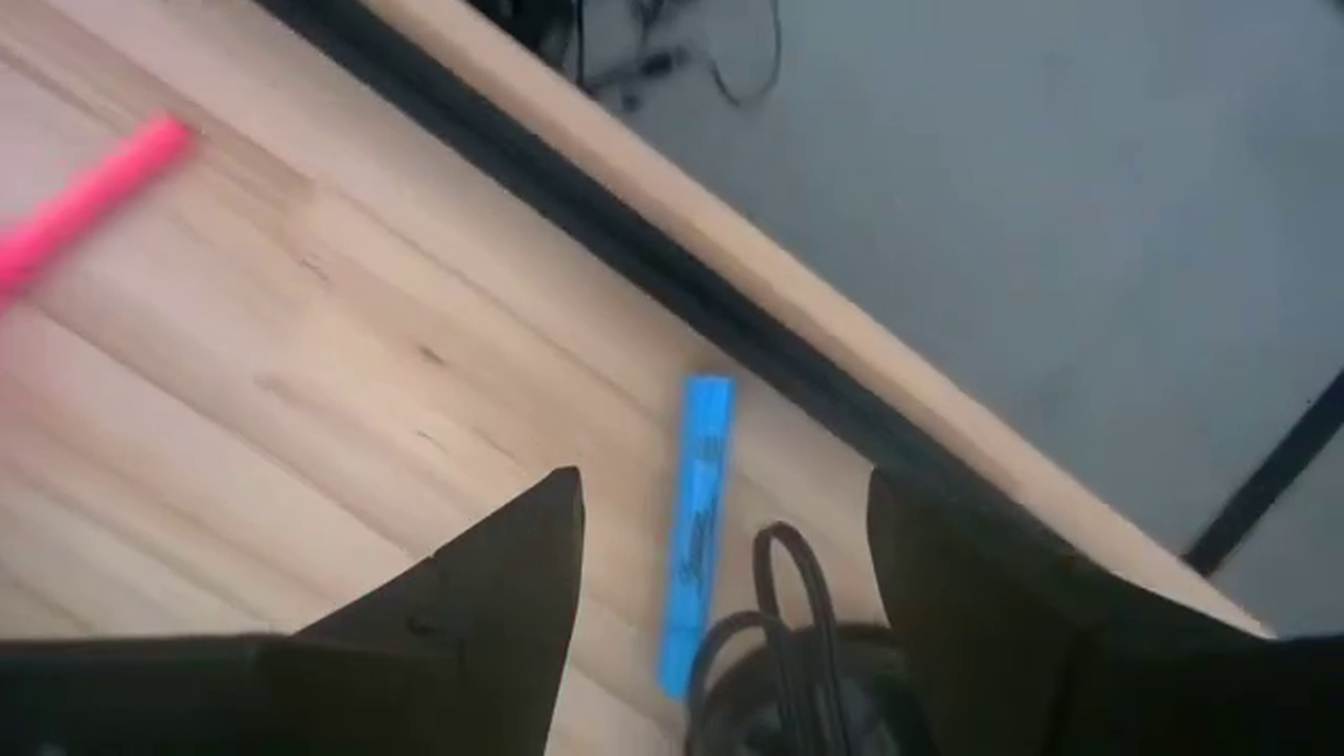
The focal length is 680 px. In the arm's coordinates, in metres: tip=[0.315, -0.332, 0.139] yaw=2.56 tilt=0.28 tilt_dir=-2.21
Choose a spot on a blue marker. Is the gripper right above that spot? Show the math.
Blue marker: at (706, 412)
Spot straight below the gripper: (689, 403)
Gap right in the picture ≈ 0.006 m
Gap up in the picture ≈ -0.002 m
Picture right, in the arm's axes = (cos(yaw), sin(yaw)) = (cos(2.56), sin(2.56)) = (-0.836, 0.549)
Picture up, in the arm's axes = (-sin(yaw), cos(yaw)) = (-0.549, -0.836)
Move = gap right · picture right + gap up · picture up = 0.006 · (-0.836, 0.549) + (-0.002) · (-0.549, -0.836) = (-0.004, 0.005) m
New position = tip + move = (0.315, -0.332) + (-0.004, 0.005) = (0.311, -0.327) m
Length of the move = √((-0.004)² + 0.005²) = 0.006 m
Lined up (within 0.02 m)? 0.006 < 0.02, so yes
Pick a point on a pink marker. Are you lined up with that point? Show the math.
Pink marker: at (156, 145)
Spot straight below the gripper: (689, 403)
Gap right in the picture ≈ -0.183 m
Gap up in the picture ≈ 0.088 m
Picture right, in the arm's axes = (cos(yaw), sin(yaw)) = (cos(2.56), sin(2.56)) = (-0.836, 0.549)
Picture up, in the arm's axes = (-sin(yaw), cos(yaw)) = (-0.549, -0.836)
Move = gap right · picture right + gap up · picture up = -0.183 · (-0.836, 0.549) + 0.088 · (-0.549, -0.836) = (0.105, -0.174) m
New position = tip + move = (0.315, -0.332) + (0.105, -0.174) = (0.420, -0.506) m
Length of the move = √(0.105² + (-0.174)²) = 0.203 m
Lined up (within 0.02 m)? 0.203 ≥ 0.02, so no
